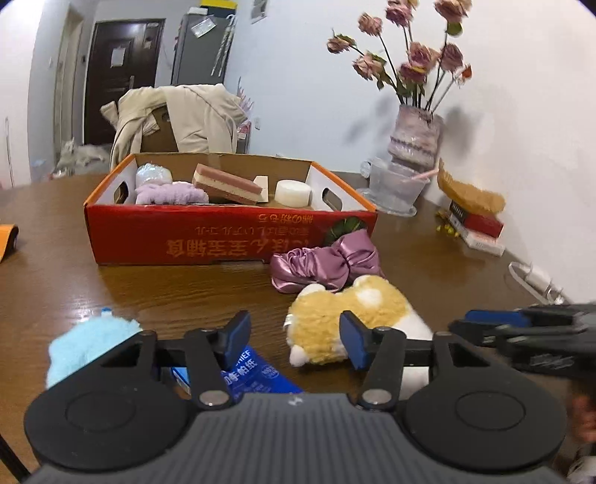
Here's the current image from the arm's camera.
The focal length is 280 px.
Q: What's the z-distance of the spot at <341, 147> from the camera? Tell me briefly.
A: About 1054 millimeters from the camera.
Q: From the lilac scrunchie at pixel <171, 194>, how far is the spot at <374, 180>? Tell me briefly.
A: ~407 millimeters
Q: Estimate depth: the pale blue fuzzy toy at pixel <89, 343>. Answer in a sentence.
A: Its depth is about 133 millimeters.
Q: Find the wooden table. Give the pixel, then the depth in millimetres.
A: <157, 294>, 233 millimeters
